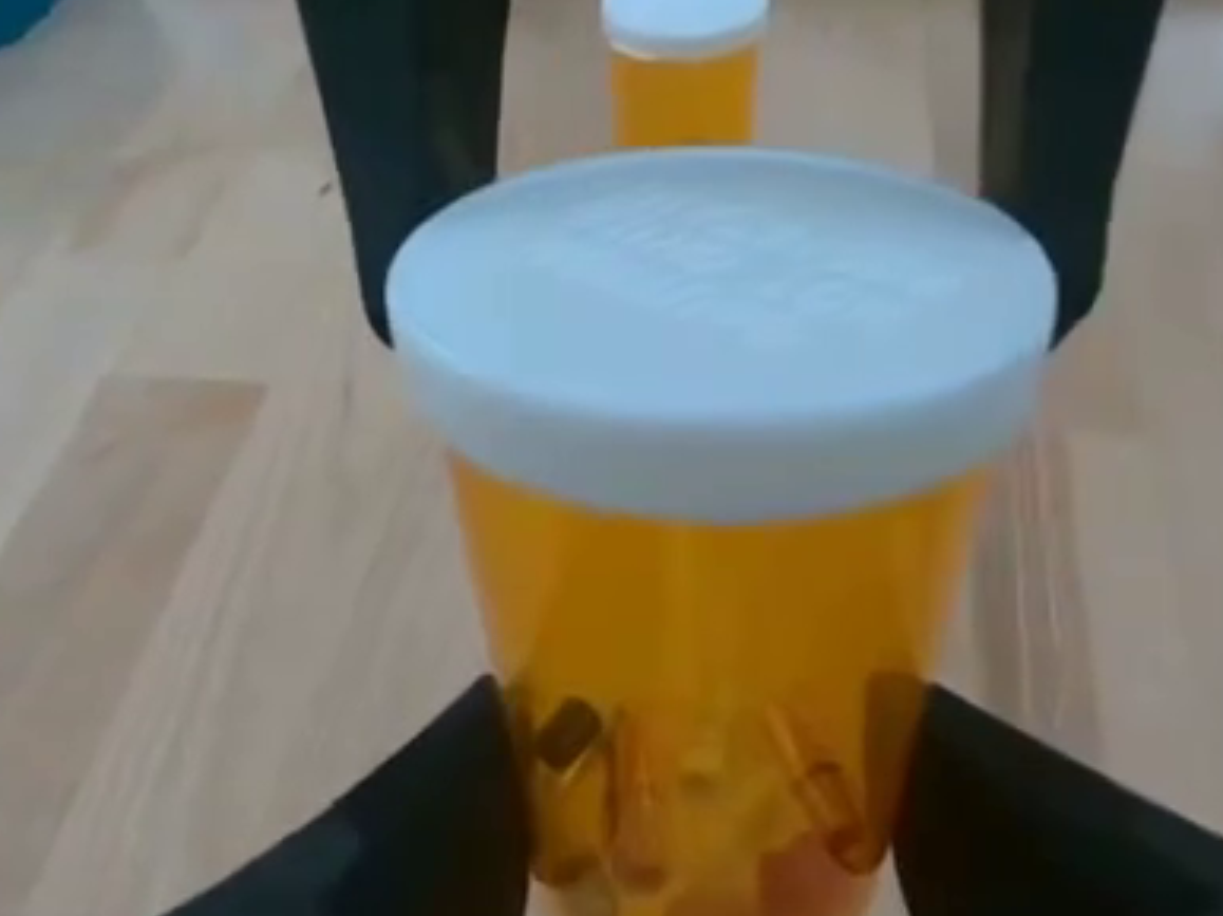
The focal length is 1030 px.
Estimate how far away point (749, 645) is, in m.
0.068
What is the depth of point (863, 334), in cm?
6.3
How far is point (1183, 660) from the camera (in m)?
0.222
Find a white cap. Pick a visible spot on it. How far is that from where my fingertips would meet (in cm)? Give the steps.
Where the fingertips would meet: pixel (714, 727), depth ≈ 11.0 cm
White cap: pixel (720, 331), depth ≈ 6.4 cm
Forward = object depth − fingertip depth = 6.4 − 11.0 = -4.6 cm
Right of the fingertips ≈ -0.4 cm
Down from the fingertips ≈ -3.2 cm
Total distance = √(forward² + right² + down²) = √((-4.6)² + (-0.4)² + (-3.2)²) = 5.6 cm
